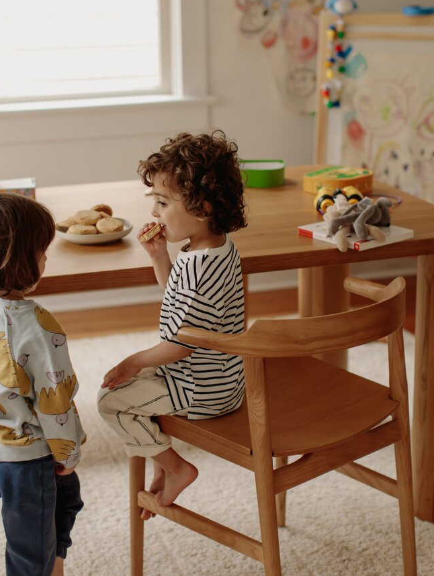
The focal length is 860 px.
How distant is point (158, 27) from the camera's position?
3.70 metres

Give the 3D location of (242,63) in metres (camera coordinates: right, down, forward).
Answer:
(0.11, -0.98, 3.80)

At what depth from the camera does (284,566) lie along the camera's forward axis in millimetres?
2030

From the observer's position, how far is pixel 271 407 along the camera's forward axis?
1.80 metres

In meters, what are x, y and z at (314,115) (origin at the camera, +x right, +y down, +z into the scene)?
(0.44, -0.78, 3.95)

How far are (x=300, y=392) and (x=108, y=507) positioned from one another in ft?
2.40

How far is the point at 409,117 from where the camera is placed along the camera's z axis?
3560 mm

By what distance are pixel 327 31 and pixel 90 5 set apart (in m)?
0.99

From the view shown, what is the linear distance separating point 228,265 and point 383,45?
220 cm

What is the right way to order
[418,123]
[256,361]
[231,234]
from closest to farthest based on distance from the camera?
[256,361] < [231,234] < [418,123]

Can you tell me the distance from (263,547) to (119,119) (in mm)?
2419

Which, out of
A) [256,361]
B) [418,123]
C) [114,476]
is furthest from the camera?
[418,123]

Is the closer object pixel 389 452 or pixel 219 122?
pixel 389 452

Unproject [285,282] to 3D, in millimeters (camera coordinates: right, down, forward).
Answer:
(323, -24, 4094)

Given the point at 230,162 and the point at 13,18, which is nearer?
the point at 230,162

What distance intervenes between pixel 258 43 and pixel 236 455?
2.54 metres

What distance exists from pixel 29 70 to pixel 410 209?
204 centimetres

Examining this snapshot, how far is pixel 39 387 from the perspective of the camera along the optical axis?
1.47 meters

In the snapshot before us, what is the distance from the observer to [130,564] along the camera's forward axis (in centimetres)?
198

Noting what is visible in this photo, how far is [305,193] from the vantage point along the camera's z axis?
2.36m

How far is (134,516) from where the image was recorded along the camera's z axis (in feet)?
6.29

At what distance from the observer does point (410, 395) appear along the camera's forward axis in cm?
300

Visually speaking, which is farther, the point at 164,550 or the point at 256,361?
the point at 164,550
